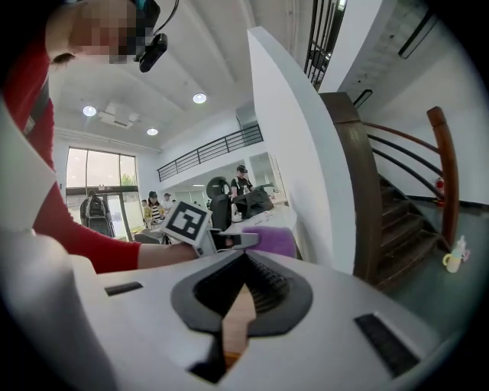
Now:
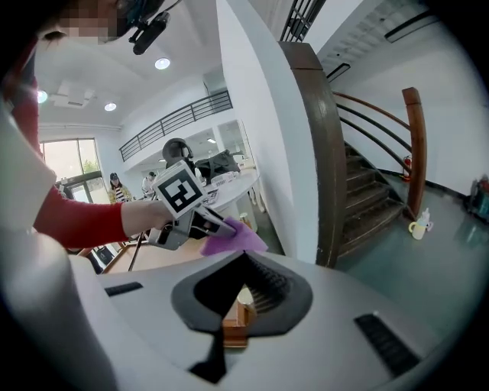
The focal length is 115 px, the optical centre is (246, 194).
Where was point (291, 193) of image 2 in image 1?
[332, 243]
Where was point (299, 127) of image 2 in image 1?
[344, 181]
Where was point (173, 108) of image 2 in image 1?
[208, 139]
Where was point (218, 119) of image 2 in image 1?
[250, 151]
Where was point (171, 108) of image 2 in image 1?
[207, 139]
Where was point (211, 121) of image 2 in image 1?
[243, 153]
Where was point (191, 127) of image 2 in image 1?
[225, 158]
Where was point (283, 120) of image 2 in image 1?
[328, 174]
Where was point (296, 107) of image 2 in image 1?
[341, 161]
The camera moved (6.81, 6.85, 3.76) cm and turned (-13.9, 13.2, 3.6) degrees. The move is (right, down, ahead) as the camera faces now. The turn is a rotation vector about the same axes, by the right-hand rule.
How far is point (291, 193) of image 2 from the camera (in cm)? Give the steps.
Match in image 1: (332, 243)
Lens distortion: too large to triangulate
Depth by eye ~ 40.2 cm
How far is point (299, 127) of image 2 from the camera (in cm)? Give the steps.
Match in image 1: (344, 181)
Lens distortion: too large to triangulate
Depth by eye ~ 31.7 cm
